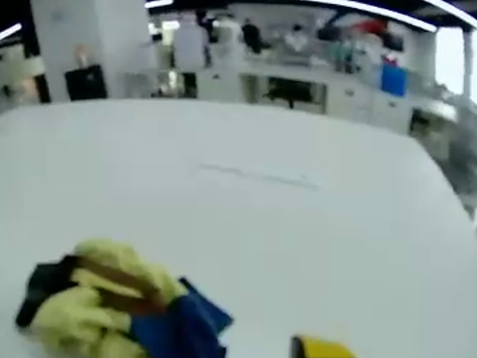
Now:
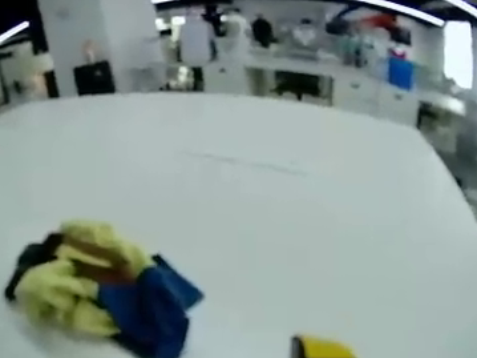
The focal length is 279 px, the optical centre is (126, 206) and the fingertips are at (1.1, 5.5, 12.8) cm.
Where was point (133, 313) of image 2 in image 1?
[168, 345]
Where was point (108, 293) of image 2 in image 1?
[140, 324]
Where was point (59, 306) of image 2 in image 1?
[84, 339]
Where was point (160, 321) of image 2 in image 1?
[198, 352]
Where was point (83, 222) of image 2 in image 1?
[101, 244]
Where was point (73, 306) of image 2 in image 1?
[100, 339]
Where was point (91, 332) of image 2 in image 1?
out of view
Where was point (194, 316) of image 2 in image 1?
[228, 342]
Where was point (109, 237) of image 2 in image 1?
[134, 262]
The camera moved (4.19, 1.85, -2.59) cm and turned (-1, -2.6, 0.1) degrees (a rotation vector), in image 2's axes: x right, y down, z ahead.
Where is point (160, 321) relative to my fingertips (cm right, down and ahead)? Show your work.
Same point in image 1: (198, 352)
Lens distortion: too large to triangulate
Depth by eye ≈ 24.2 cm
Right of the camera ≈ 3.2 cm
Down from the camera ≈ 10.7 cm
Offset = (right, down, depth) − fingertips = (3.2, 10.7, 24.2) − (1.1, 5.5, 12.8) = (2.1, 5.2, 11.4) cm
Between the fingers? no
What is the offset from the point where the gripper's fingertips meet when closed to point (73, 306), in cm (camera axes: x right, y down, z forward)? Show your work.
Same point in image 1: (100, 339)
Lens distortion: noticeable, but triangulation still works here
Without the rotation = (100, 339) rotated by (1, 2.6, -0.1) degrees = (113, 333)
Disparity in x = 113 − 73 = 40 px
Pixels from centre = 113 − 126 = -13 px
Depth = (focal length × move right − pixels from centre × move ahead) ÷ disparity = (279 × 4.19 − (-13) × (-2.59)) ÷ 40 = (1169.01 − 33.67) ÷ 40 = 1135.34 ÷ 40 = 28.4 cm
Right of the camera ≈ -5.7 cm
Down from the camera ≈ 10.9 cm
Offset = (right, down, depth) − fingertips = (-5.7, 10.9, 28.4) − (1.1, 5.5, 12.8) = (-6.8, 5.4, 15.6) cm
Between the fingers? no
